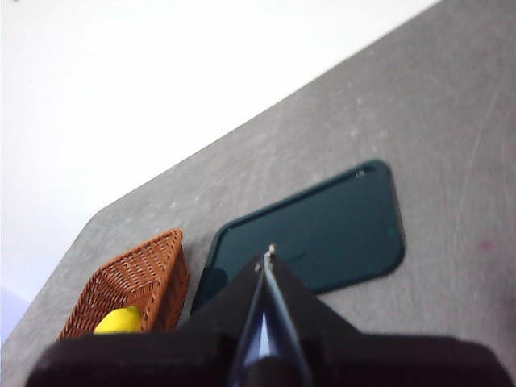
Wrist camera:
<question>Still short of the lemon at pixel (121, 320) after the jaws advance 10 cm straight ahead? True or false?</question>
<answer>True.</answer>
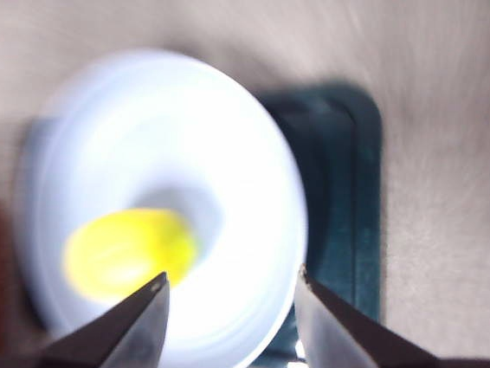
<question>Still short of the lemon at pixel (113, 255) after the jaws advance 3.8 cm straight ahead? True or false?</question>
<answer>True.</answer>
